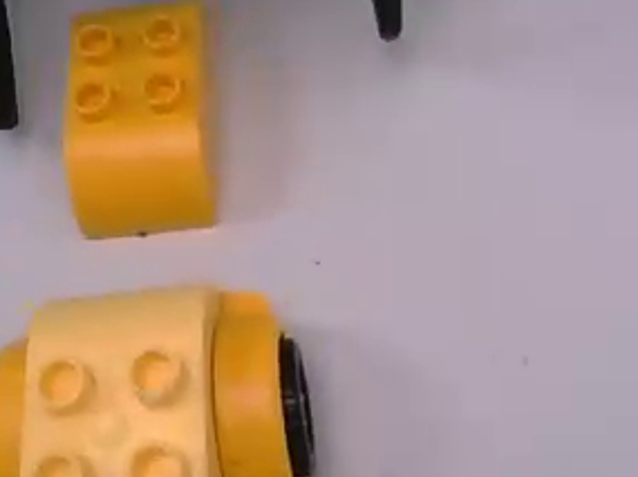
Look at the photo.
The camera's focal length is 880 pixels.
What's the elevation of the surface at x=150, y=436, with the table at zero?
Approximately 3.9 centimeters
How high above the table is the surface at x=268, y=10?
Approximately 0.0 centimeters
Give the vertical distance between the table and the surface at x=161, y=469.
Approximately 3.9 centimeters
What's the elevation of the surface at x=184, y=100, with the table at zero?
Approximately 2.0 centimeters
